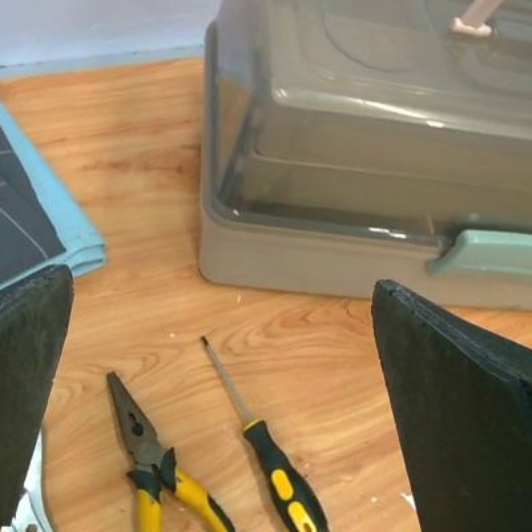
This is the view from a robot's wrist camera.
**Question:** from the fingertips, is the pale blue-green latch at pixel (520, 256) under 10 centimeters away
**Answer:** no

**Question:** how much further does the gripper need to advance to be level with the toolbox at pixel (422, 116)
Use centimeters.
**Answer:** Approximately 14.2 centimeters.

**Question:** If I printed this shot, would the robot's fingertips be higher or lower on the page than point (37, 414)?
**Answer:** In the shot, the robot's fingertips appear higher than point (37, 414).

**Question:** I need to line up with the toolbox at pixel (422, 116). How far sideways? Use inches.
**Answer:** Maybe 4.2 inches right.

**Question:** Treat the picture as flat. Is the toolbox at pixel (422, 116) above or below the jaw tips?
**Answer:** The toolbox at pixel (422, 116) appears above the jaw tips in the picture.

